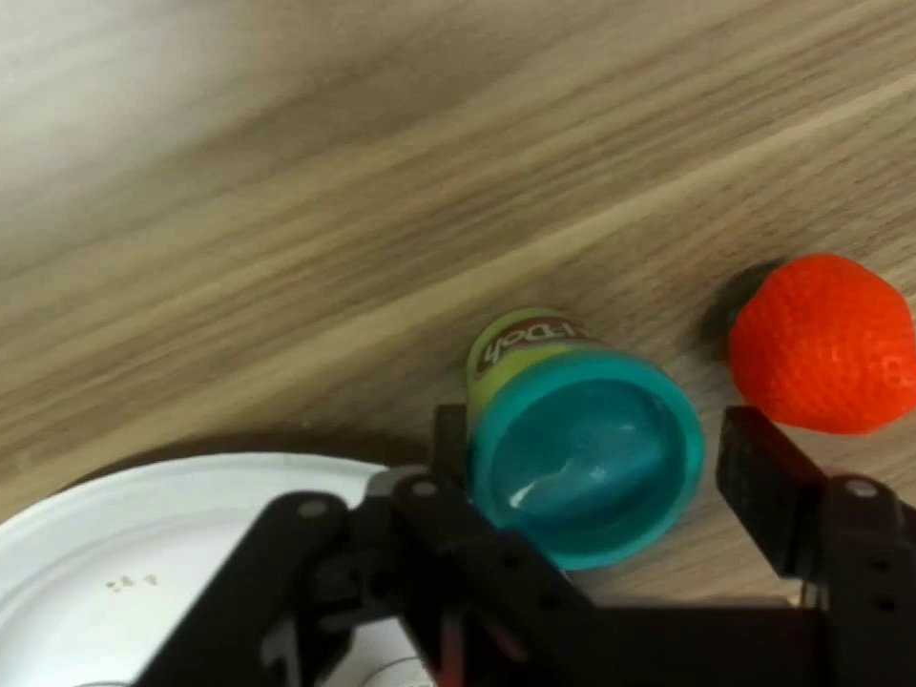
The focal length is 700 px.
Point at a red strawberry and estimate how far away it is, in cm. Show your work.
Pixel: (827, 344)
Opposite edges: (803, 256), (840, 433)
Size in the image = sqrt((840 - 803)^2 + (433 - 256)^2) = 181 px
Actual size ≈ 4.5 cm
Depth = focal length * actual size / size in the image = 700 * 4.5 / 181 = 17.4 cm
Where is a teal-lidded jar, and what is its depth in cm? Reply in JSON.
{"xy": [588, 458], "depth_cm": 15.2}
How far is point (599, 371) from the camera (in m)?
0.139
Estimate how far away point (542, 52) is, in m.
0.167
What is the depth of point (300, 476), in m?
0.178
